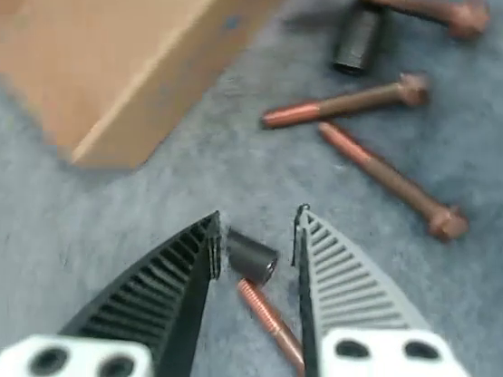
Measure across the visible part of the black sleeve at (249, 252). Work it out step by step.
Physical size ~ 1.8 cm
Opposite edges: (239, 272), (256, 240)
Apparent size = sqrt((256 - 239)**2 + (272 - 240)**2) = 36 px
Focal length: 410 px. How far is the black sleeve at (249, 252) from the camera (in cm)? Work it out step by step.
Depth = focal length * physical size / apparent size = 410 * 1.8 / 36 = 20.5 cm
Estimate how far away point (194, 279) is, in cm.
10.4
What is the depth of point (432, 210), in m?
0.168
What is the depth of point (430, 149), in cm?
18.1
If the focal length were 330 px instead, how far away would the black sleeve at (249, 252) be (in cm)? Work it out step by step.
Depth = focal length * physical size / apparent size = 330 * 1.8 / 36 = 16.5 cm
